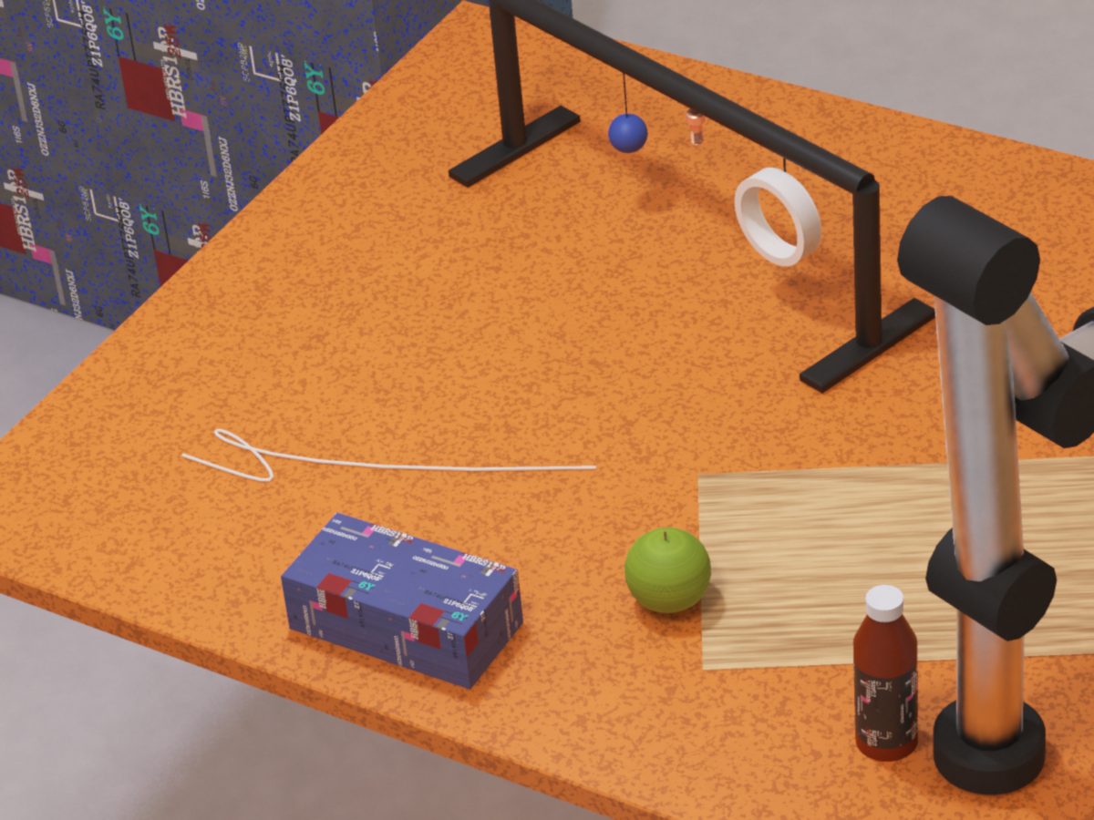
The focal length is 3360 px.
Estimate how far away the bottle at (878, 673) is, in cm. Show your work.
Physical span ≈ 5.2 cm
Endpoints: (853, 673), (917, 673)
Span in pixels = 917 − 853 = 64 px
Depth = focal length × physical span / span in pixels = 3360 × 5.2 / 64 = 273.0 cm
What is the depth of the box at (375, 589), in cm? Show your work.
Physical span ≈ 20.3 cm
Endpoints: (293, 562), (512, 635)
Span in pixels = √((512 − 293)² + (635 − 562)²) = 231 px
Depth = focal length × physical span / span in pixels = 3360 × 20.3 / 231 = 295.3 cm
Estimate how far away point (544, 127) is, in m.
3.532
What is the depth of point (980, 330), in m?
2.449
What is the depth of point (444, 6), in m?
4.242
